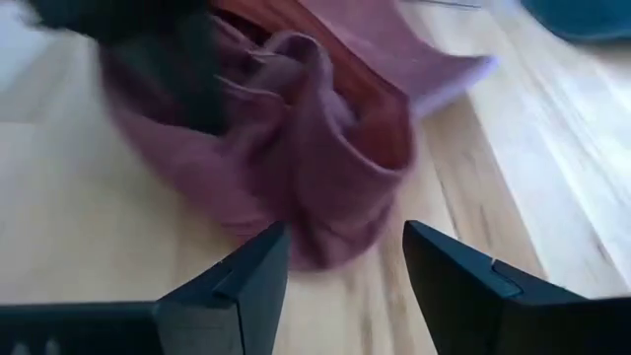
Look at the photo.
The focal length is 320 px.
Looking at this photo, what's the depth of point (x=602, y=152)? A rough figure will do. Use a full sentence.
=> Point (x=602, y=152) lies at roughly 22 centimeters from the camera.
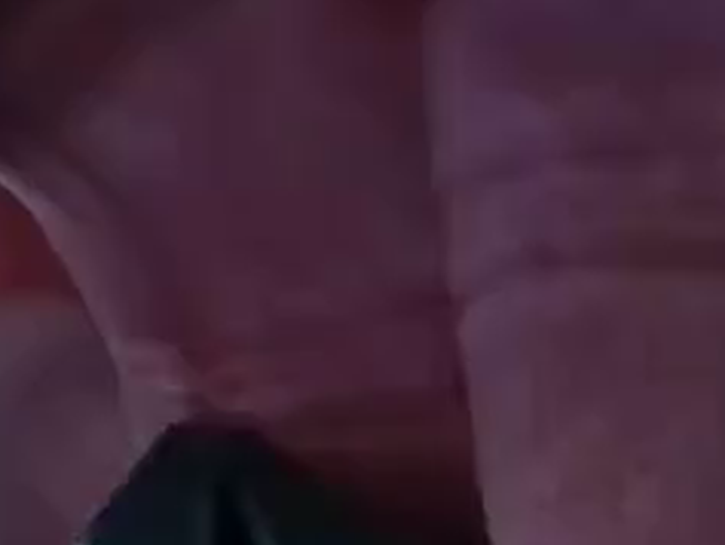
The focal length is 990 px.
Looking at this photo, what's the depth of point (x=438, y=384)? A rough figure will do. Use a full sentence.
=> Point (x=438, y=384) lies at roughly 12 centimeters from the camera.
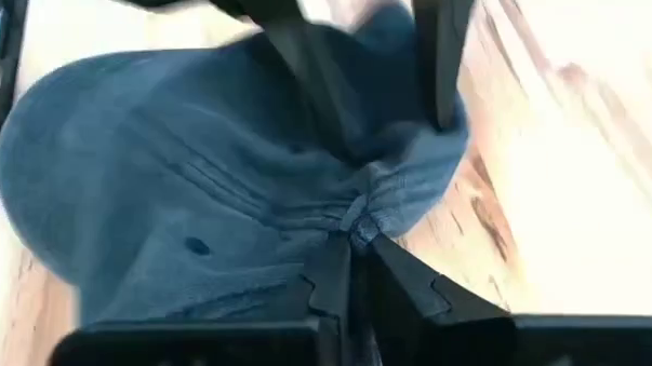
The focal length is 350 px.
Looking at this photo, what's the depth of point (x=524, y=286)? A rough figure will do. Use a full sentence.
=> Point (x=524, y=286) lies at roughly 15 centimeters from the camera.
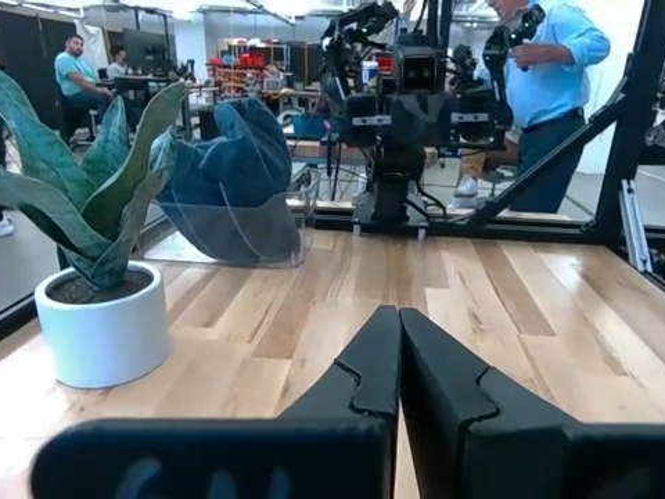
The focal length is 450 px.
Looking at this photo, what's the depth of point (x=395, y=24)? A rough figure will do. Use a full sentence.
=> Point (x=395, y=24) lies at roughly 62 centimeters from the camera.
